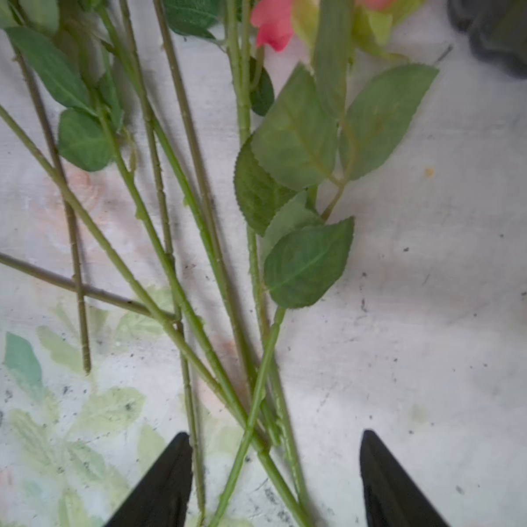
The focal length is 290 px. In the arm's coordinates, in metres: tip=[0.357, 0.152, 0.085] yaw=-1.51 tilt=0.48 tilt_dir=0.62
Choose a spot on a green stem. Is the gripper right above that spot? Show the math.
Green stem: at (30, 268)
Where the gripper would land: (310, 362)
Offset right in the picture ≈ -0.203 m
Offset up in the picture ≈ 0.047 m
Picture right, in the arm's axes = (cos(yaw), sin(yaw)) = (cos(-1.51), sin(-1.51)) = (0.061, -0.998)
Picture up, in the arm's axes = (-sin(yaw), cos(yaw)) = (0.998, 0.061)
Move = offset right × picture right + offset up × picture up = -0.203 × (0.061, -0.998) + 0.047 × (0.998, 0.061) = (0.035, 0.205) m
New position = tip + move = (0.357, 0.152) + (0.035, 0.205) = (0.392, 0.357) m
Length of the move = √(0.035² + 0.205²) = 0.208 m
Lined up (within 0.02 m)? 0.208 ≥ 0.02, so no
